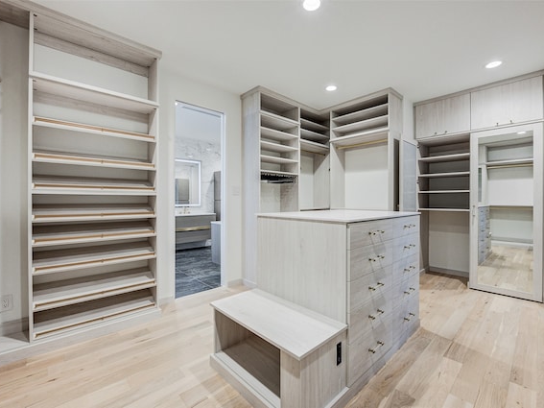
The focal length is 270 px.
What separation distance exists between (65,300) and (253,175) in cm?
225

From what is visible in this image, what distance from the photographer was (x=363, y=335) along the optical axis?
166cm

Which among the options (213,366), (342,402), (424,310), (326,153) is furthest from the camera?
(326,153)

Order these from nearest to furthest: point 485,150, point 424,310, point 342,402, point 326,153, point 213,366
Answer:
point 342,402 < point 213,366 < point 424,310 < point 485,150 < point 326,153

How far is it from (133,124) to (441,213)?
439 centimetres

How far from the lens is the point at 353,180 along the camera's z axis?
4.29 metres

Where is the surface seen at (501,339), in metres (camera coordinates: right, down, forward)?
(1.93, 1.14, 2.21)

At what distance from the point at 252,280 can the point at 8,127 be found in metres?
2.82

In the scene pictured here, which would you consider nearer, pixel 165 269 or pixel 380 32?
pixel 380 32

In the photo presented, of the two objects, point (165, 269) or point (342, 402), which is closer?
point (342, 402)

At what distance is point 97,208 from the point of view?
2.51 m

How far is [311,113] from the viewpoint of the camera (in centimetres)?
431

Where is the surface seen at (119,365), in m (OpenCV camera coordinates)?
(-1.09, 1.15, 1.93)

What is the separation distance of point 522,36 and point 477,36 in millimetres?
401

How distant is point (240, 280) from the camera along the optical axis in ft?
12.1

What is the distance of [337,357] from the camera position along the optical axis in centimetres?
151

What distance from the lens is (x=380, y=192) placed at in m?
3.97

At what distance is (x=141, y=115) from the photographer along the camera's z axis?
282 cm

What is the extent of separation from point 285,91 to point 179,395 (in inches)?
134

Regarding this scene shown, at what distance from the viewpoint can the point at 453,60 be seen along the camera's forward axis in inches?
107

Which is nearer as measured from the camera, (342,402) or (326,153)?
(342,402)

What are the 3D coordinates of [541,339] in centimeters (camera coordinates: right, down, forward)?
(225, 113, 218)

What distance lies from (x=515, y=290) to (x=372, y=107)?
9.67ft
